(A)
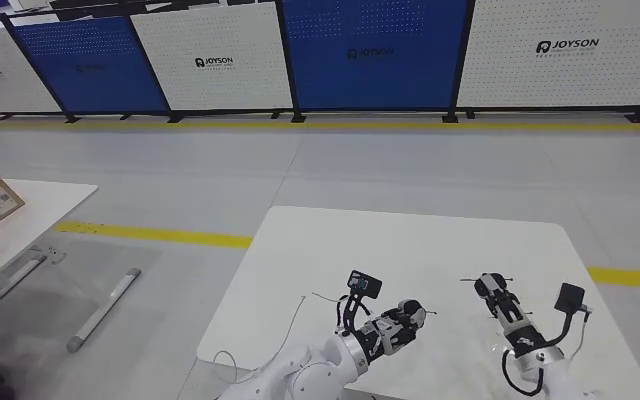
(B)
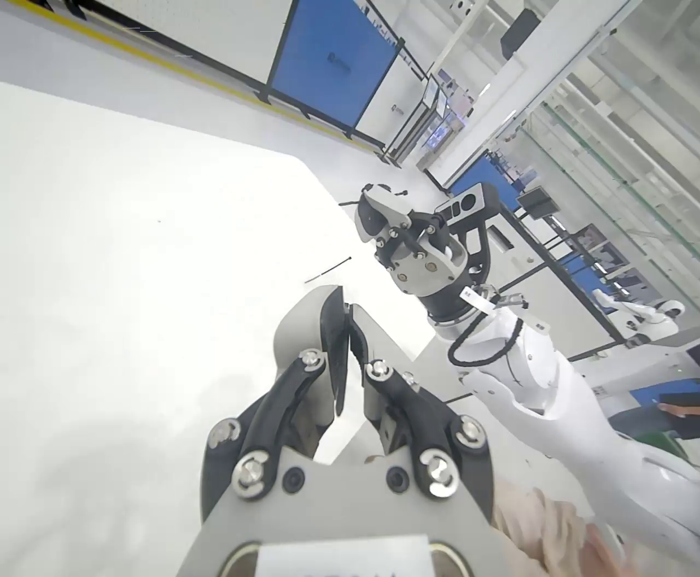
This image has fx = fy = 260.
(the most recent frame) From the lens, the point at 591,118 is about 3.11 meters away.
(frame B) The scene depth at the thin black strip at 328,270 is 0.44 meters.
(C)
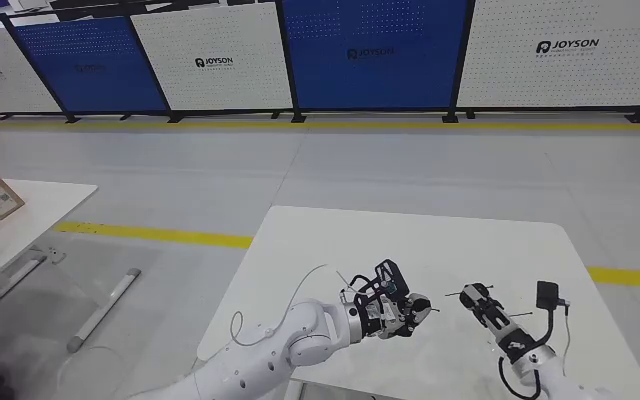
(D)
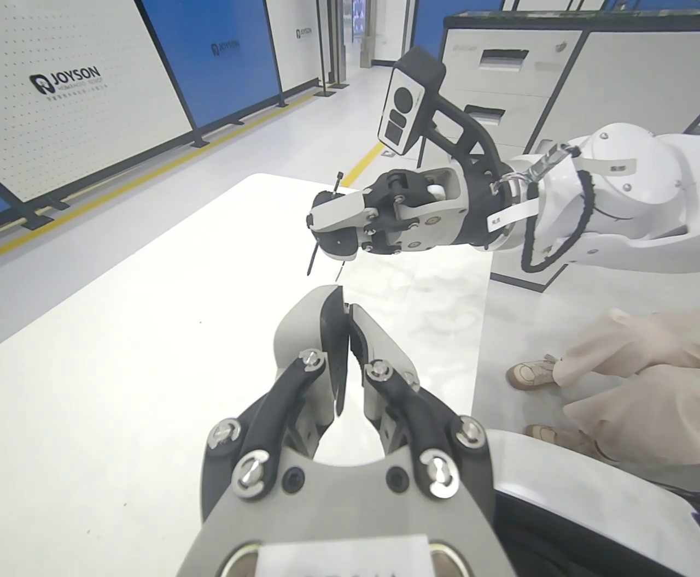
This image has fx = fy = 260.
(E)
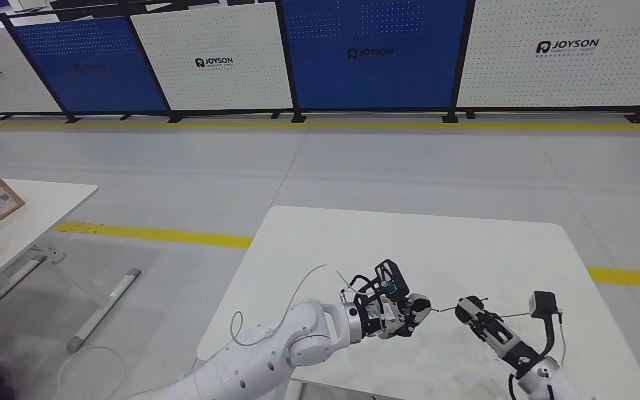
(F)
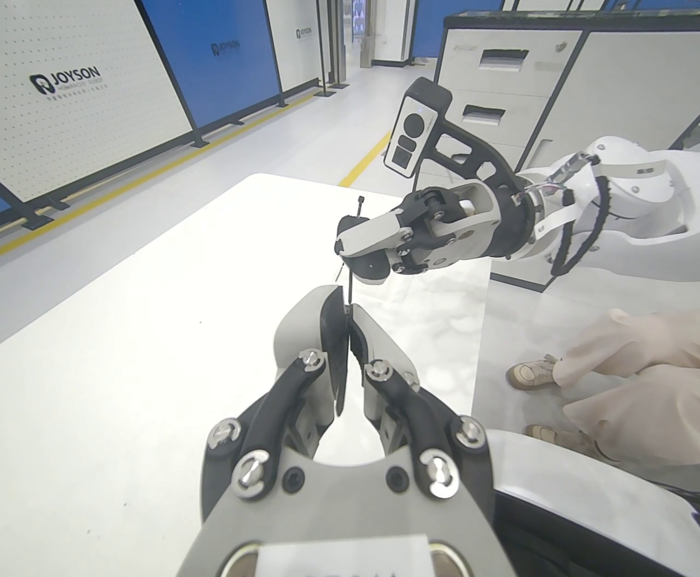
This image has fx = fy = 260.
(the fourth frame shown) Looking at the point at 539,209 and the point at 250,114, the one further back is the point at 250,114.
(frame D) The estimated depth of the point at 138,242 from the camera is 1.33 meters.
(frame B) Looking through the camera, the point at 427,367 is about 1.26 meters away.
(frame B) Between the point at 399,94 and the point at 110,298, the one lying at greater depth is the point at 399,94.
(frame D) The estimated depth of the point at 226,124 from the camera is 2.17 meters.
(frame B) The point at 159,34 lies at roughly 1.53 meters from the camera.
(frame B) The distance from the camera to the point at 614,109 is 2.98 meters.
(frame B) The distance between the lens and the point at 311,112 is 2.36 meters.
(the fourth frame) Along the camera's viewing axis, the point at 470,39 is 0.67 meters out.
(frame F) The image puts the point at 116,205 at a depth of 1.53 meters.
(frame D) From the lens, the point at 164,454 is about 0.24 meters away.
